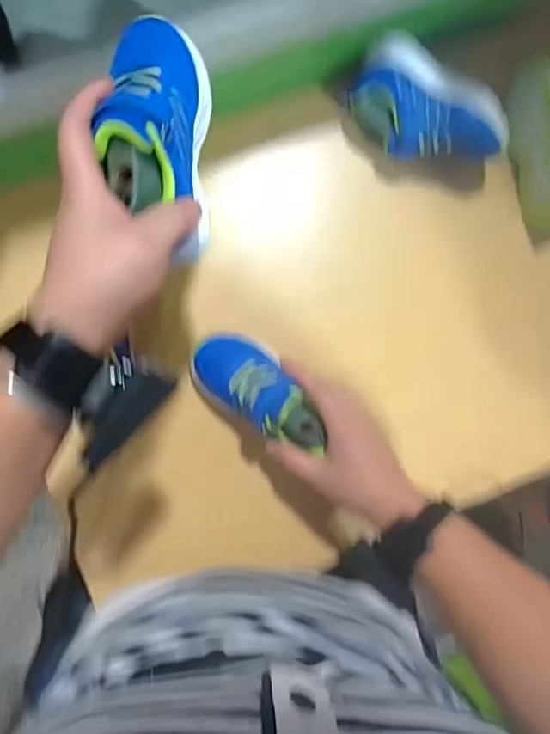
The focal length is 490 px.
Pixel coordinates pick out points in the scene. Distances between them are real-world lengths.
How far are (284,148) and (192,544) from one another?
41.8 centimetres

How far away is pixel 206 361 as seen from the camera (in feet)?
1.527

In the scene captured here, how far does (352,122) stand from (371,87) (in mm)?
37

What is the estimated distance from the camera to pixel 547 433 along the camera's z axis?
54.9 cm

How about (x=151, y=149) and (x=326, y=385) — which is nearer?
(x=151, y=149)

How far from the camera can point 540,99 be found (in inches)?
18.93

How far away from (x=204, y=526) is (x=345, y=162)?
406mm

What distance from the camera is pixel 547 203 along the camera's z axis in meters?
0.512

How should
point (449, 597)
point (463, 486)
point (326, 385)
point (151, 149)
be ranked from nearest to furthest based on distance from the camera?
point (151, 149)
point (449, 597)
point (326, 385)
point (463, 486)

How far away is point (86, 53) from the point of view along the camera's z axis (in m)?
0.396

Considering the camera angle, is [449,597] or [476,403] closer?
[449,597]

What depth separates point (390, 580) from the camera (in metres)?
0.438

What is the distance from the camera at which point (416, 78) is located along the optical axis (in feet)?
1.529

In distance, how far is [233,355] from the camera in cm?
46.8

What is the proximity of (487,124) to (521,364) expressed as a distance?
0.834 ft

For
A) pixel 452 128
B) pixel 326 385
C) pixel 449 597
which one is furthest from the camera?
pixel 452 128

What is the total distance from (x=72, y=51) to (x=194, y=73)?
122mm

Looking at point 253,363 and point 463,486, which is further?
point 463,486

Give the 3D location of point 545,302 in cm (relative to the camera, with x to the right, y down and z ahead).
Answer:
(29.9, -7.1, 54.7)

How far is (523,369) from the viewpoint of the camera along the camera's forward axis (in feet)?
1.818

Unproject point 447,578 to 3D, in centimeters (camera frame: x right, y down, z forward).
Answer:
(12.9, 15.8, 37.0)

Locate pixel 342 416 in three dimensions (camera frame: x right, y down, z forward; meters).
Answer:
(0.059, 0.043, 0.432)

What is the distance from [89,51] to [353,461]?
39.8cm
